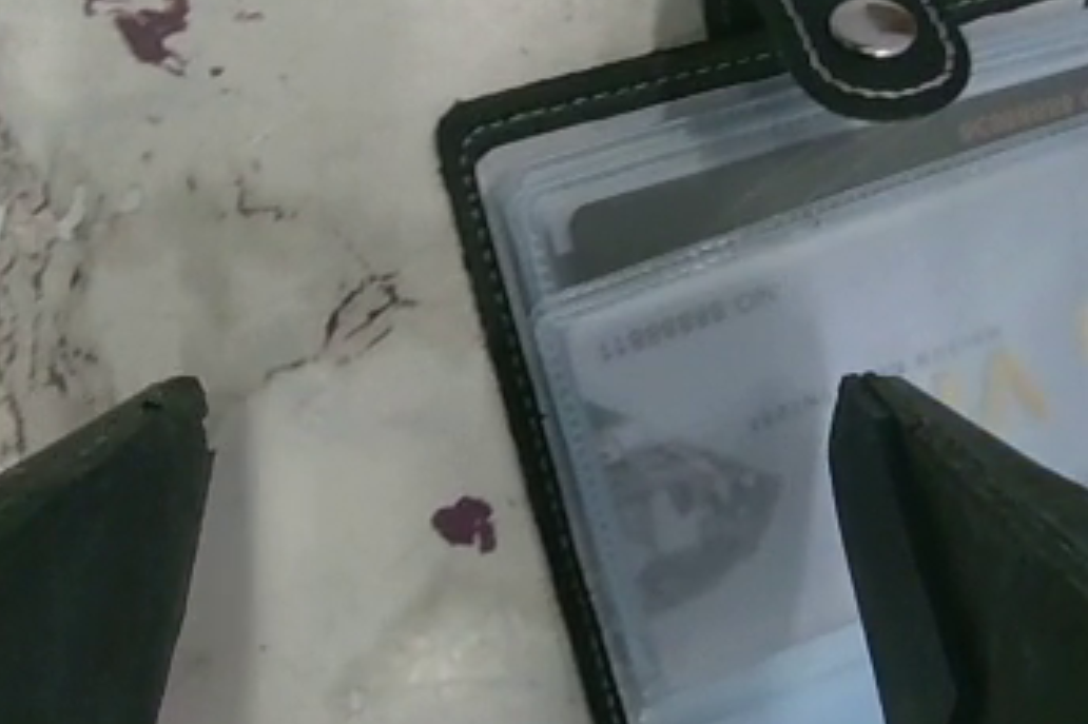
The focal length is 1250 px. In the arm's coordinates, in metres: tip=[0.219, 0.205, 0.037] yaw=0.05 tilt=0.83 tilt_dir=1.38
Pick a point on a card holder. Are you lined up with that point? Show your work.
Card holder: pixel (902, 175)
Going straight down, the gripper lands at: (488, 378)
Error right in the picture ≈ 0.052 m
Error up in the picture ≈ 0.027 m
Picture right, in the arm's axes = (cos(yaw), sin(yaw)) = (cos(0.05), sin(0.05)) = (0.999, 0.050)
Picture up, in the arm's axes = (-sin(yaw), cos(yaw)) = (-0.050, 0.999)
Move = error right * picture right + error up * picture up = 0.052 * (0.999, 0.050) + 0.027 * (-0.050, 0.999) = (0.051, 0.030) m
Target = tip + move = (0.219, 0.205) + (0.051, 0.030) = (0.270, 0.235) m
Length of the move = sqrt(0.051^2 + 0.030^2) = 0.059 m
Lined up (within 0.02 m)? 0.059 >= 0.02, so no
